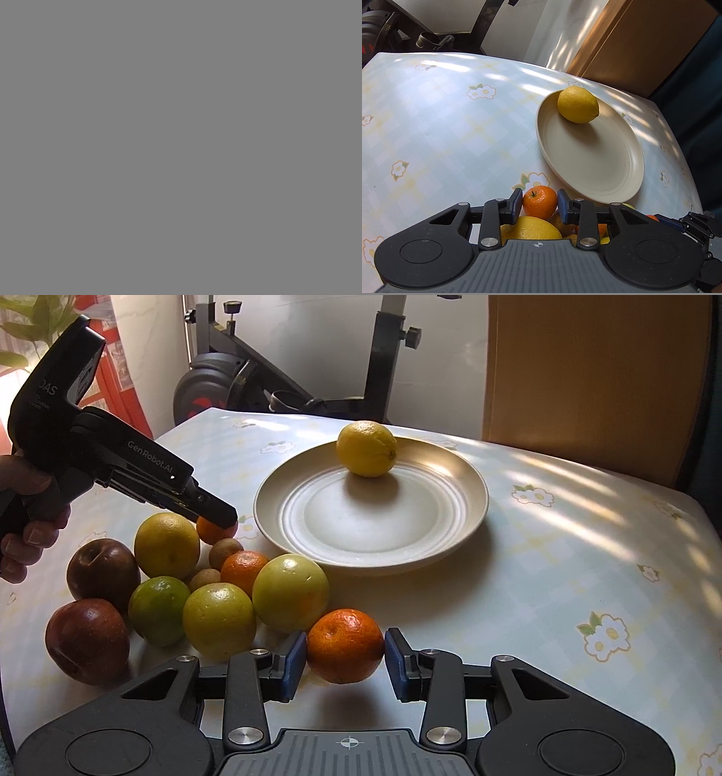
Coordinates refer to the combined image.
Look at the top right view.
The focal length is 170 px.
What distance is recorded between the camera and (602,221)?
0.093m

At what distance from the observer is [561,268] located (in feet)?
0.153

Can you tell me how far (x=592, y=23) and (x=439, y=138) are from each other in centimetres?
44.3

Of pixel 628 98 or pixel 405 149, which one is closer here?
pixel 405 149

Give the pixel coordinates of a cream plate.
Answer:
(598, 171)

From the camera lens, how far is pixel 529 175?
19.8cm

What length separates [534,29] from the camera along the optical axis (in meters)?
0.748

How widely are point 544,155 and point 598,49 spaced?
0.324 metres

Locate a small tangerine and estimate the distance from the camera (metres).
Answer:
[539,202], 0.143 metres

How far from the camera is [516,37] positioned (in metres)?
0.778

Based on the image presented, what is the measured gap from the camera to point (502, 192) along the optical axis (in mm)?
176

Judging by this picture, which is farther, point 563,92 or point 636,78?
point 636,78

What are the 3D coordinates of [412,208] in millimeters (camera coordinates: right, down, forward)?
(-131, 57, 130)

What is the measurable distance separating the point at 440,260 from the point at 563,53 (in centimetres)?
58.7

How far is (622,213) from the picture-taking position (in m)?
0.086

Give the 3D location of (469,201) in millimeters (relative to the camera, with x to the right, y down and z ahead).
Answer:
(-73, 50, 159)

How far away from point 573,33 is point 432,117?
1.575 feet

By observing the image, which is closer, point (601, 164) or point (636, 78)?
point (601, 164)

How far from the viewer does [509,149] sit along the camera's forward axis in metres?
0.205
